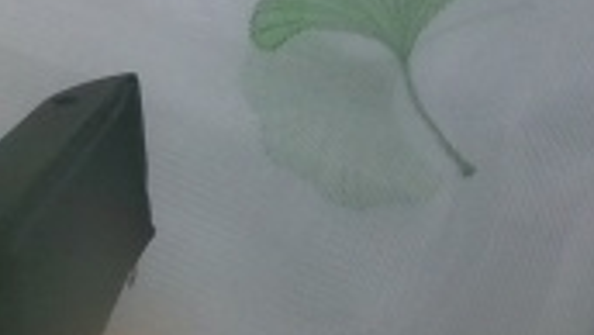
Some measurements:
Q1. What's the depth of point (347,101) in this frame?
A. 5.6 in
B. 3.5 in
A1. A

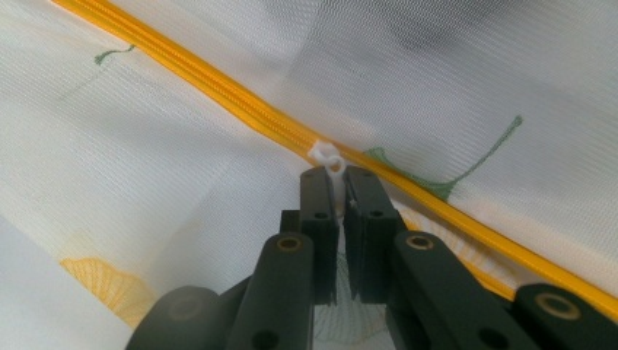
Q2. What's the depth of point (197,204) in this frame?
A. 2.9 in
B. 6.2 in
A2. B

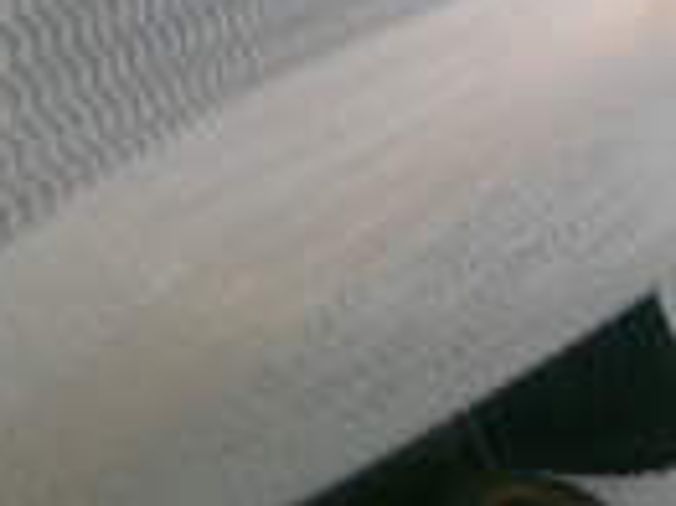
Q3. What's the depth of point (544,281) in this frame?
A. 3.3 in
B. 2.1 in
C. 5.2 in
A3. A

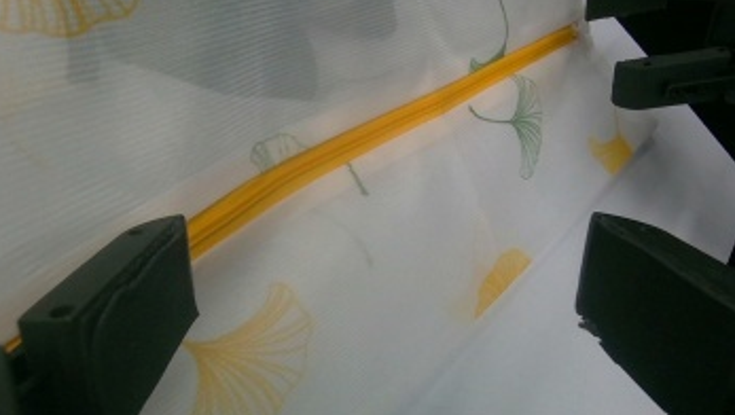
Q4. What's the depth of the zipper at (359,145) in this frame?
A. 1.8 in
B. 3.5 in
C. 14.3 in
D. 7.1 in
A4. D

